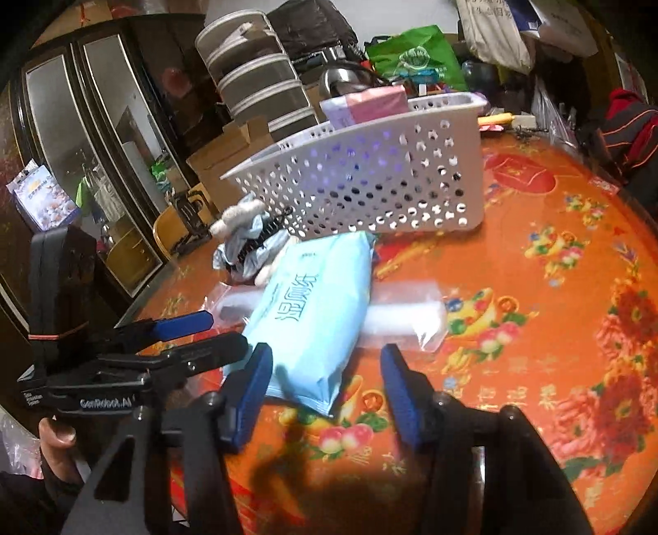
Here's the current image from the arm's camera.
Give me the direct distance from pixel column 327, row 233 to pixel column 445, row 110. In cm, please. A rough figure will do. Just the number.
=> 18
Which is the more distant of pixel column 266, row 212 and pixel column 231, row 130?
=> pixel column 231, row 130
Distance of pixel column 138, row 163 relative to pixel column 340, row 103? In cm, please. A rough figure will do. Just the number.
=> 143
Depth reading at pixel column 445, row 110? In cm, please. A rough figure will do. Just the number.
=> 13
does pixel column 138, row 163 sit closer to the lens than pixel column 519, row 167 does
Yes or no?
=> No
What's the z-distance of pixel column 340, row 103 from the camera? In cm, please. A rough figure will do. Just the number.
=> 28
